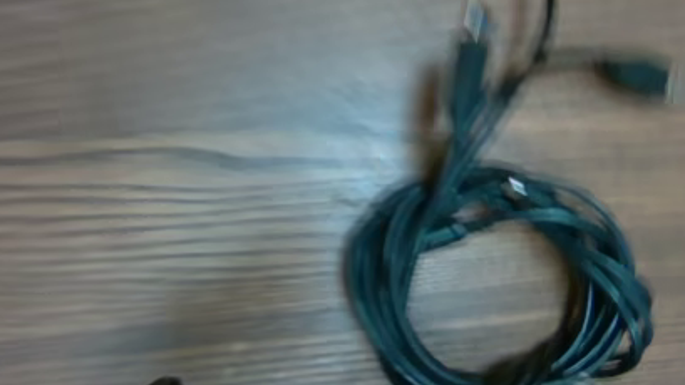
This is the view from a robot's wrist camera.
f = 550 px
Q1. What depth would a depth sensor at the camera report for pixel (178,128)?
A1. 0.220 metres

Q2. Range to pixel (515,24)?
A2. 0.237 metres

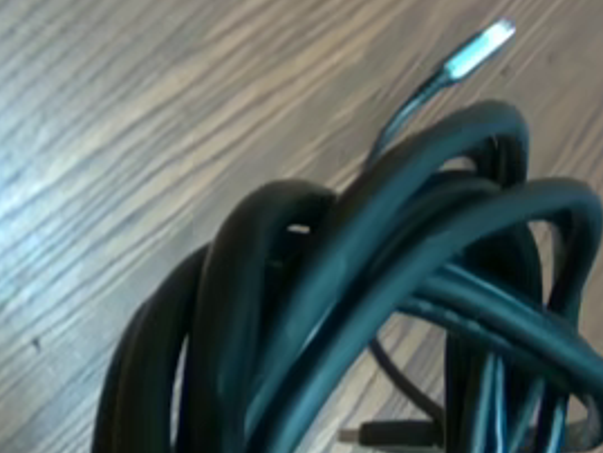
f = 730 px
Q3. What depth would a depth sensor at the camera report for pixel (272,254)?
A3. 0.081 metres

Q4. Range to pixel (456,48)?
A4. 0.400 metres

